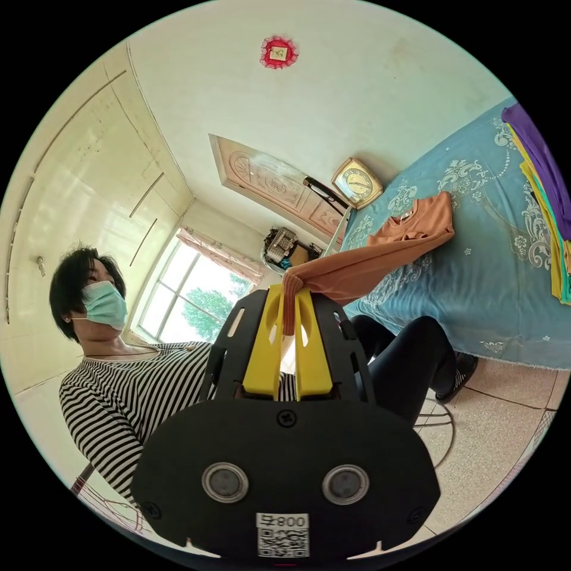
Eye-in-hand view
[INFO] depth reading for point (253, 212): 3.18m
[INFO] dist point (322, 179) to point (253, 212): 1.97m
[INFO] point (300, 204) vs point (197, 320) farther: Point (197, 320)
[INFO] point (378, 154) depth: 0.97m
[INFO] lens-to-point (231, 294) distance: 4.04m
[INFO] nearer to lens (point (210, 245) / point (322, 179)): Point (322, 179)
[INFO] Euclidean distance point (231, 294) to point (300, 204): 2.71m
